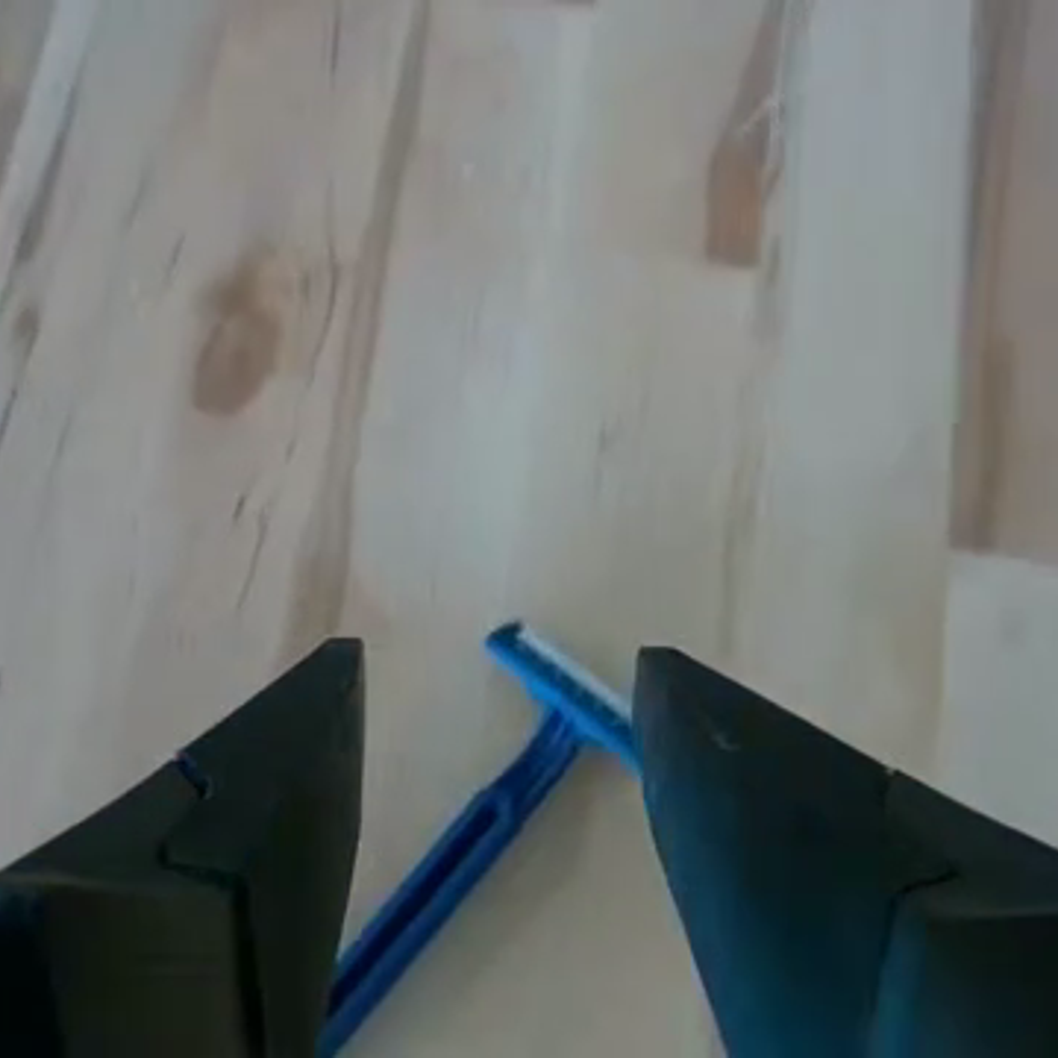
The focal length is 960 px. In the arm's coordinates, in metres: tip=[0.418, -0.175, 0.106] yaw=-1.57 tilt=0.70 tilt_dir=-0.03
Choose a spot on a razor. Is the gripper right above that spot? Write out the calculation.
Razor: pixel (480, 839)
Going straight down, the gripper lands at: (459, 778)
Offset right in the picture ~ 0.004 m
Offset up in the picture ~ -0.012 m
Picture right, in the arm's axes = (cos(yaw), sin(yaw)) = (cos(-1.57), sin(-1.57)) = (0.001, -1.000)
Picture up, in the arm's axes = (-sin(yaw), cos(yaw)) = (1.000, 0.001)
Move = offset right * picture right + offset up * picture up = 0.004 * (0.001, -1.000) + (-0.012) * (1.000, 0.001) = (-0.012, -0.004) m
Goal = tip + move = (0.418, -0.175) + (-0.012, -0.004) = (0.406, -0.179) m
Length of the move = sqrt((-0.012)**2 + (-0.004)**2) = 0.013 m
Lined up (within 0.02 m)? 0.013 < 0.02, so yes
